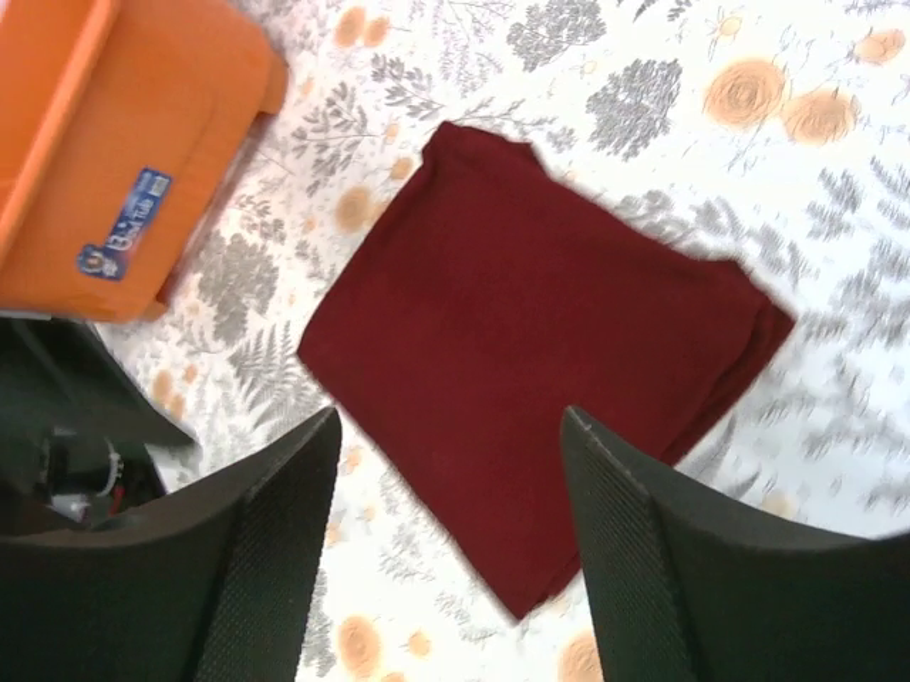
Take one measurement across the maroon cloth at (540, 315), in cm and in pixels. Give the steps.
Actual size ≈ 21.0 cm
Opposite edges: (398, 470), (623, 225)
Size in the image = sqrt((623 - 398)^2 + (470 - 225)^2) = 333 px
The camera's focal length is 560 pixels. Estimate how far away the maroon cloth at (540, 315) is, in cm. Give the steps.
Depth = focal length * actual size / size in the image = 560 * 21.0 / 333 = 35.3 cm
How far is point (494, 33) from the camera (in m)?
0.400
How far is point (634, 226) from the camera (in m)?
0.315
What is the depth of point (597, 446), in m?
0.116
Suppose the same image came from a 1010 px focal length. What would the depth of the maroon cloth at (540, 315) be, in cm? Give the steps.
Depth = focal length * actual size / size in the image = 1010 * 21.0 / 333 = 63.7 cm
